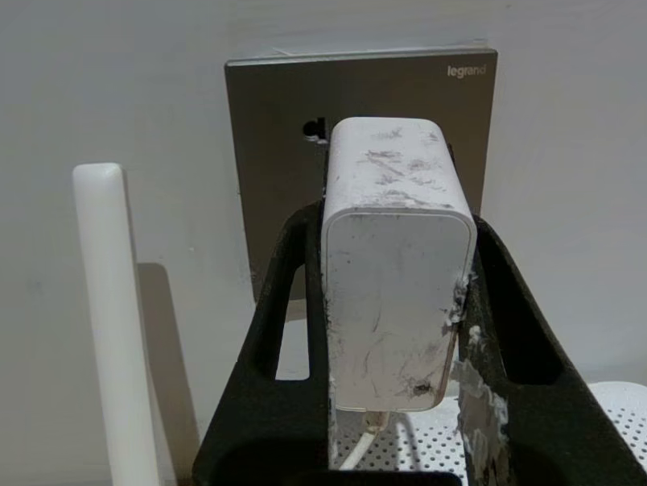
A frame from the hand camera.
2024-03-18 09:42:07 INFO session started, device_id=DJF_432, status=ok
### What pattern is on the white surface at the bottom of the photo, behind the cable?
Rows of small dark dots

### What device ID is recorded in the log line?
The device ID is DJF_432.

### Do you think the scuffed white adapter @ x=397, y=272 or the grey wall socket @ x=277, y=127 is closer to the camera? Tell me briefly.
The nearer one is the scuffed white adapter.

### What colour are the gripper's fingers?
The gripper's fingers are black.

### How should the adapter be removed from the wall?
Grip its sides and pull straight out

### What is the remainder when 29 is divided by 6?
The remainder is 5.

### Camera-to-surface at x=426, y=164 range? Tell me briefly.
Depth: 11.0 centimeters.

